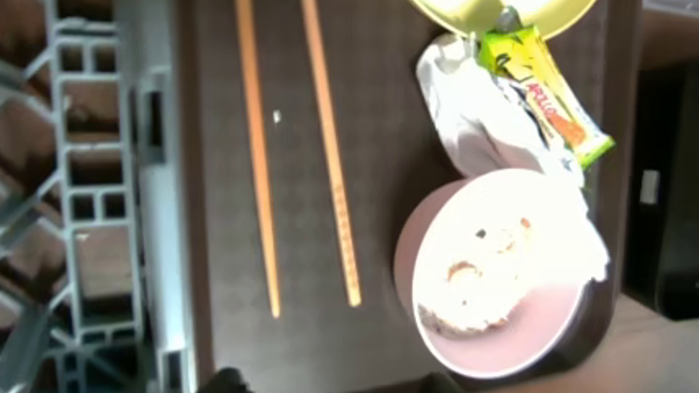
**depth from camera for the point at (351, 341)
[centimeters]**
Approx. 32.0 cm.

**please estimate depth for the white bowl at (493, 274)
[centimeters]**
Approx. 33.5 cm.

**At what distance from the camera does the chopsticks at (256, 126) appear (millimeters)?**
Approx. 280 mm.

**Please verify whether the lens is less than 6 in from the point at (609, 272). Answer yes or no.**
No.

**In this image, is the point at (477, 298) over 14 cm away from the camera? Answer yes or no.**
Yes.

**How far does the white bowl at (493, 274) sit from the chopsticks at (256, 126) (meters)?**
Approx. 0.172 m.

